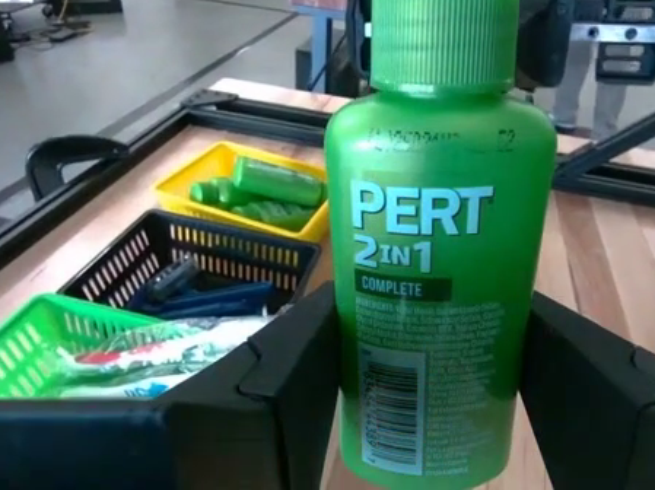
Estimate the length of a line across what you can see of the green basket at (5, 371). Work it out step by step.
Actual size ≈ 5.1 cm
Edges: (13, 315), (58, 383)
Size in pixels = √((58 - 13)² + (383 - 315)²) = 82 px
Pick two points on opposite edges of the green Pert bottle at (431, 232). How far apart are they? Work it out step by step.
Actual size ≈ 3.7 cm
Edges: (332, 234), (542, 230)
Size in pixels = √((542 - 332)² + (234 - 230)²) = 210 px
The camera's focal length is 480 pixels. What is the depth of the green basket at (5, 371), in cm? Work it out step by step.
Distance = focal length × actual size / size in pixels = 480 × 5.1 / 82 = 29.9 cm
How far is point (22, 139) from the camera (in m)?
2.342
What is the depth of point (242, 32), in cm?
415.8
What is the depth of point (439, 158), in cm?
7.2
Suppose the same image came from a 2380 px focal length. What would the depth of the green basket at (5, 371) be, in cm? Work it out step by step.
Distance = focal length × actual size / size in pixels = 2380 × 5.1 / 82 = 148.0 cm
